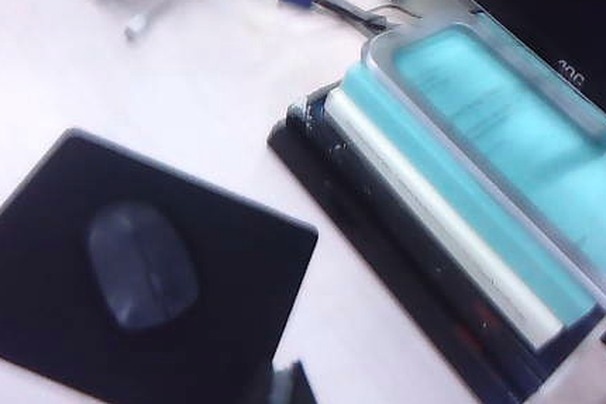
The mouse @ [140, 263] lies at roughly 43 cm from the camera.
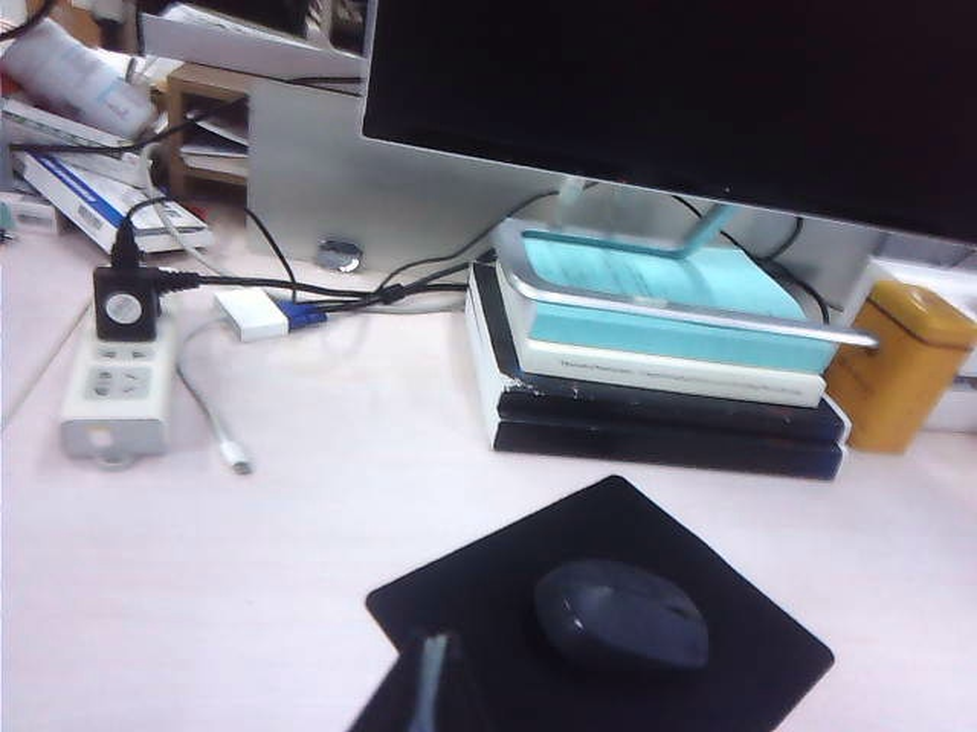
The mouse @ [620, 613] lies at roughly 36 cm from the camera.
